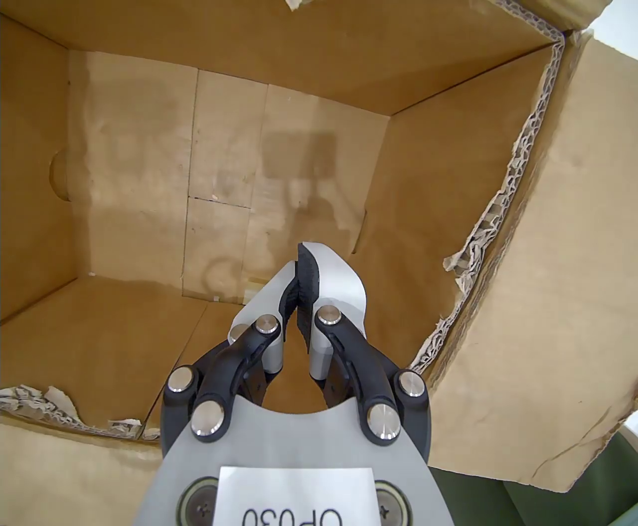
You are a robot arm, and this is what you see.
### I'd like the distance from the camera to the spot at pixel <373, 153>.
226 millimetres

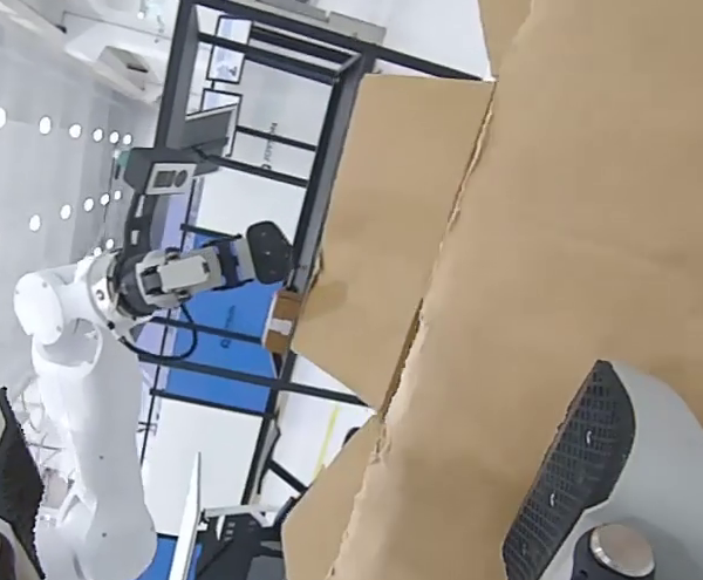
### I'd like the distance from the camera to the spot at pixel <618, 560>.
74 millimetres

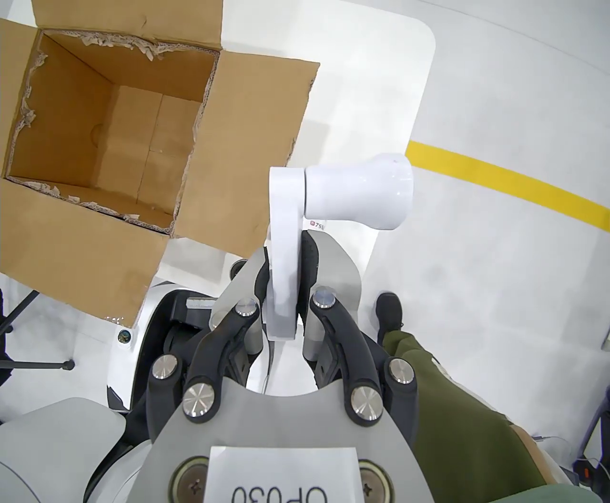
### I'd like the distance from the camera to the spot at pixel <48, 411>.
389 millimetres

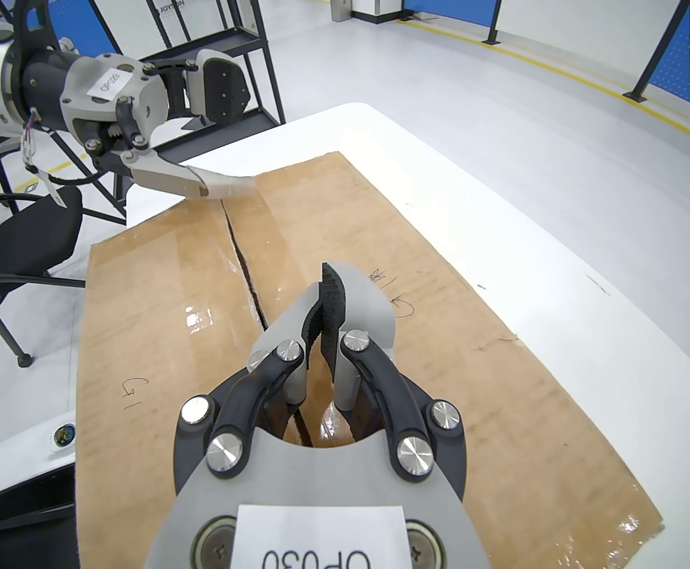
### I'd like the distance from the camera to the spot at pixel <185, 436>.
65 millimetres

